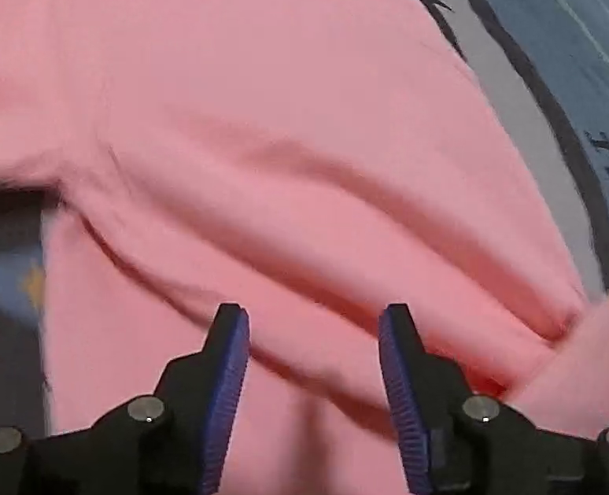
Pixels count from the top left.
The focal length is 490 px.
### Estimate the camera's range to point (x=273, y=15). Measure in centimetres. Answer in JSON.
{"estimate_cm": 30.4}

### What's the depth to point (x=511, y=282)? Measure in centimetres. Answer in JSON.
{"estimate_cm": 23.9}

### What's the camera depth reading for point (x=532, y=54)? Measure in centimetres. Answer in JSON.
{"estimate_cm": 44.6}

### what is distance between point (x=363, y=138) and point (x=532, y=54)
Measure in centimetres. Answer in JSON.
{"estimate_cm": 31.5}

